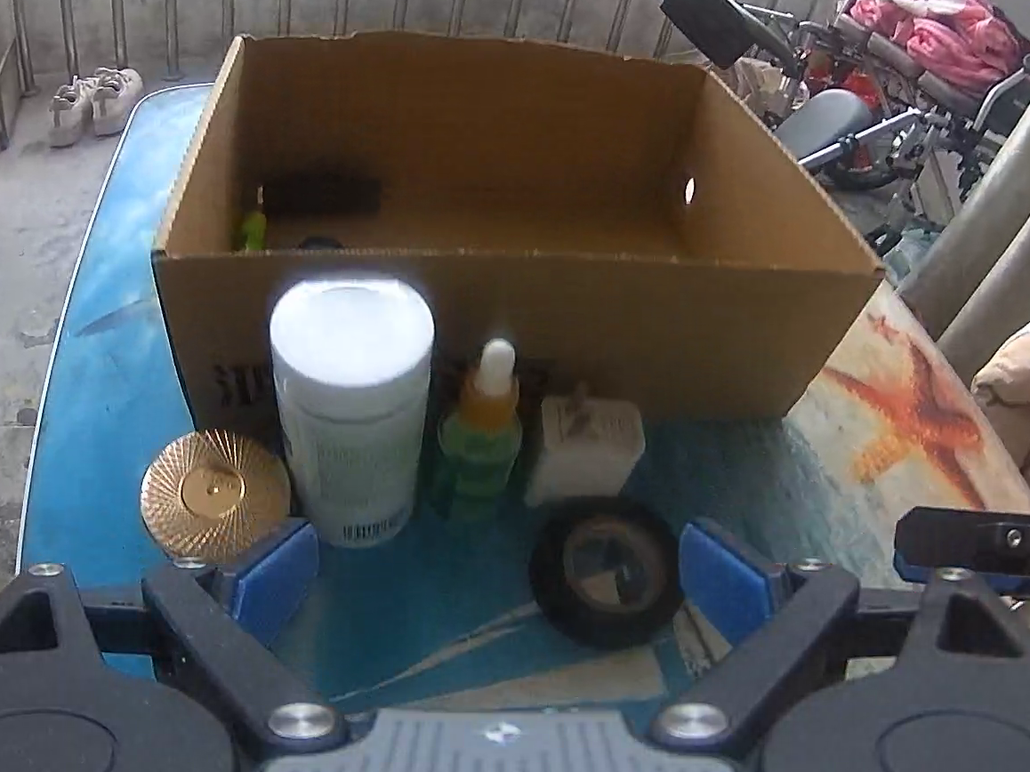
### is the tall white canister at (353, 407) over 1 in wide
yes

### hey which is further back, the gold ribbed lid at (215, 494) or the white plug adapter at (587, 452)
the white plug adapter

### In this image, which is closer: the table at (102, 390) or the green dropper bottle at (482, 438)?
the green dropper bottle

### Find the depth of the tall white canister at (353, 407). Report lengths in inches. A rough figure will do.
roughly 7 in

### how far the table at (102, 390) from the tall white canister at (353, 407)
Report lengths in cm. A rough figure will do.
roughly 17 cm

